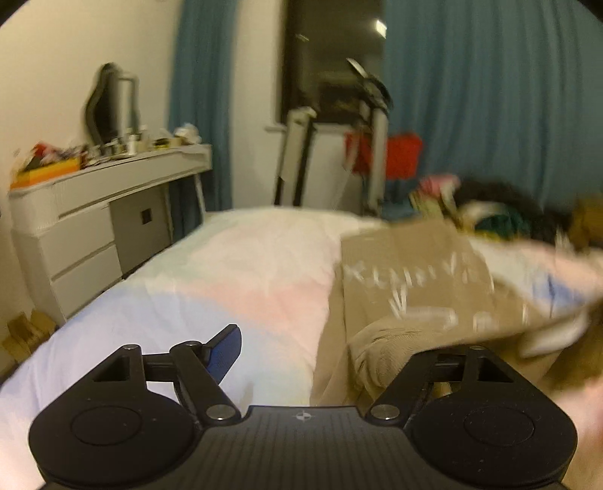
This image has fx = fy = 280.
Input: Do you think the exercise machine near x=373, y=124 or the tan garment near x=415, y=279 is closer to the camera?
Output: The tan garment
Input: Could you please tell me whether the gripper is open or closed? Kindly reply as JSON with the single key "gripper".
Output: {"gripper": "open"}
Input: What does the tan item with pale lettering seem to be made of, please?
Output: It seems to be made of soft fabric.
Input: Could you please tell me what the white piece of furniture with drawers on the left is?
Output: It is a dressing table with various small items on top.
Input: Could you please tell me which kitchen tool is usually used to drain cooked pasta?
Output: A colander
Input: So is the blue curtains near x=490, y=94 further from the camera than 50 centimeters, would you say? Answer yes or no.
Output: Yes
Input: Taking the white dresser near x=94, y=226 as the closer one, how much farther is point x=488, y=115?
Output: About 30.3 centimeters
